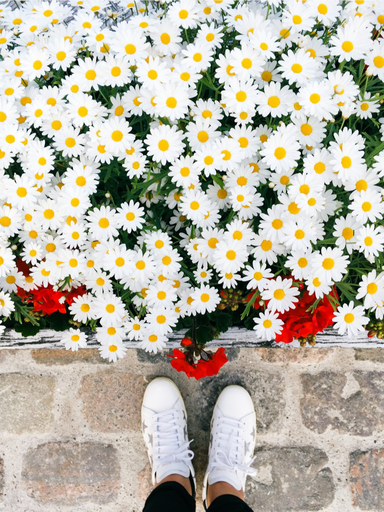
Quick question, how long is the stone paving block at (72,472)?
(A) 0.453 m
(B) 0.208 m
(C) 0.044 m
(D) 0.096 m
(B) 0.208 m
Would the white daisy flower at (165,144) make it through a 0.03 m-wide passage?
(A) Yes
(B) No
(B) No
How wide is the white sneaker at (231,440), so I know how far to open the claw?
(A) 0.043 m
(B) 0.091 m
(B) 0.091 m
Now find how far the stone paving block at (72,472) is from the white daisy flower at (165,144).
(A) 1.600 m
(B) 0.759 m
(B) 0.759 m
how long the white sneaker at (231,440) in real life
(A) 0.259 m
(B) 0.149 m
(A) 0.259 m
